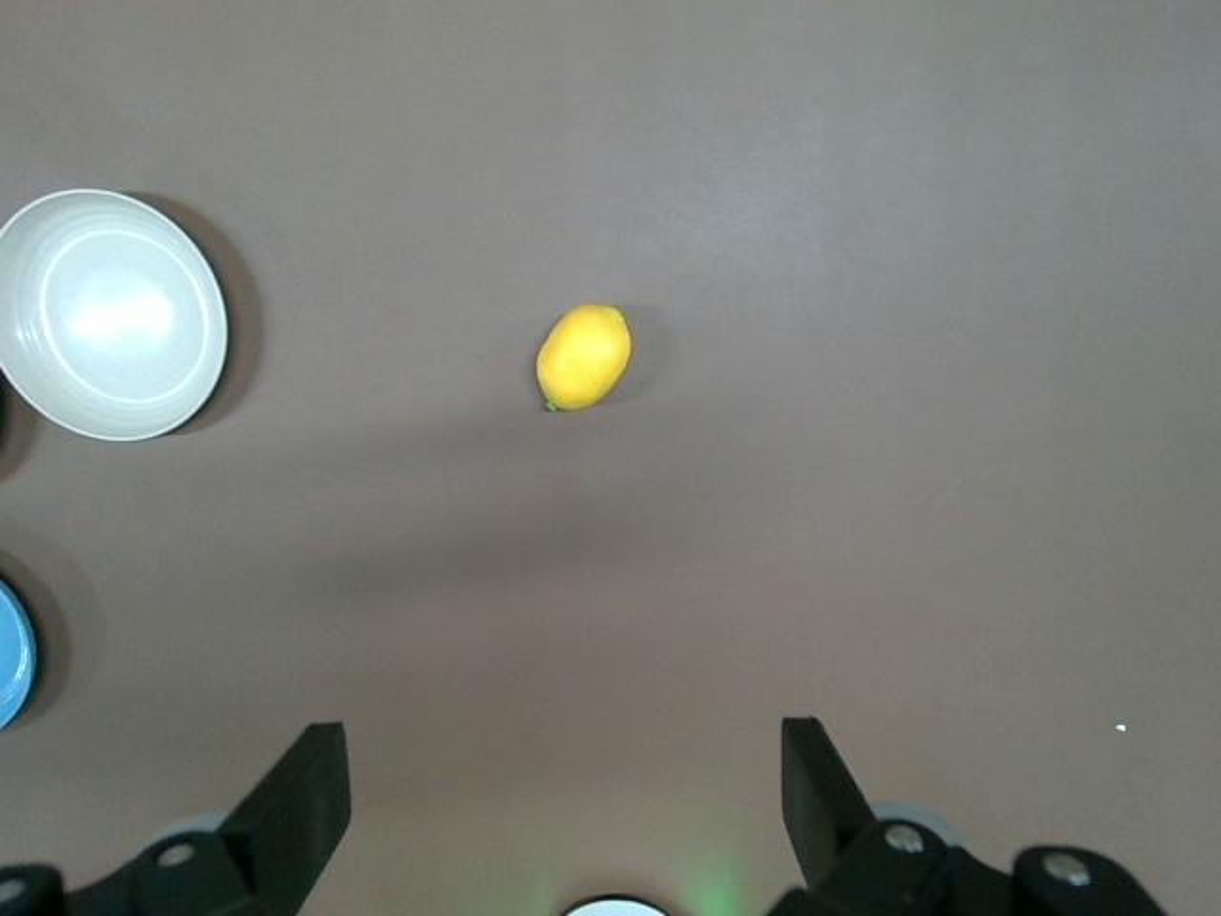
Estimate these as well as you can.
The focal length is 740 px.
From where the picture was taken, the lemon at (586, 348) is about 55 cm away.
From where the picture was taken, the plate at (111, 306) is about 60 cm away.
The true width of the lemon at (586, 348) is 8 cm.
